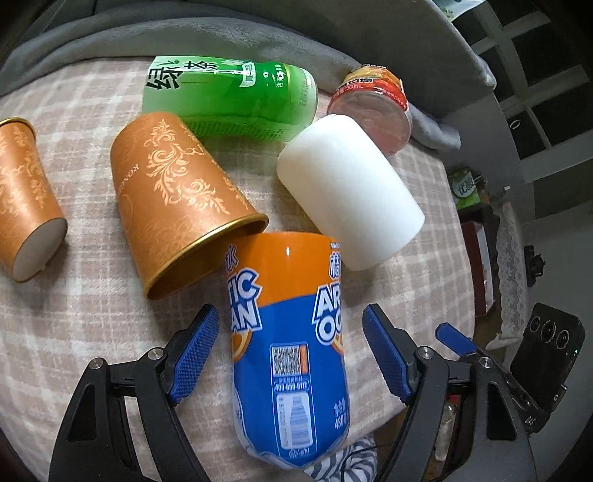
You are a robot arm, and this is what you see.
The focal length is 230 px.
Is pixel column 145, row 343 at a shallower depth than pixel column 190, row 342? Return a boolean.
False

the depth at pixel column 191, row 80?
3.7 inches.

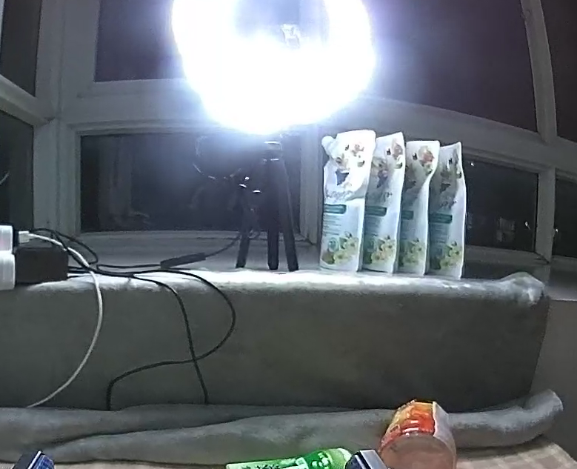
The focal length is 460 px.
Is pixel column 192, row 38 at a shallower depth than pixel column 408, row 128? Return a boolean.
True

the depth at pixel column 214, row 44?
22.7 inches.

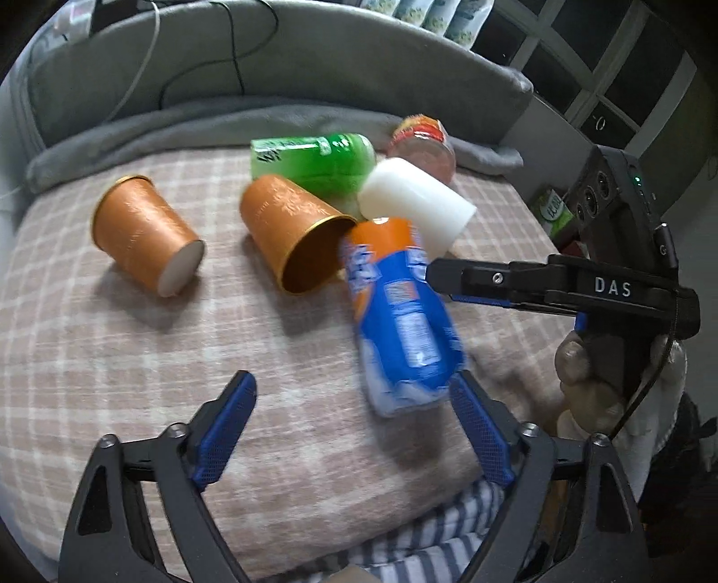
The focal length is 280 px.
Is pixel column 462, row 357 at a shallower depth than pixel column 580, row 288? Return a boolean.
False

the depth at pixel column 378, row 332?
6.3 inches.

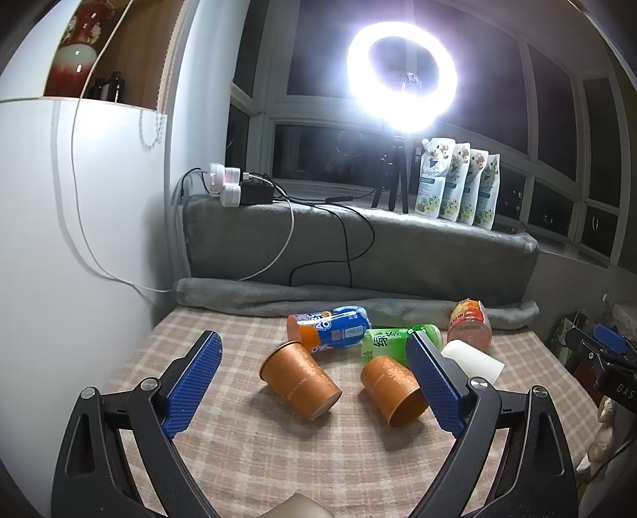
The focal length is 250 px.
Is pixel column 520, row 224 at a shallower depth than pixel column 176, row 81? Return a boolean.
False

the depth at pixel column 262, row 309?
17.3 inches.

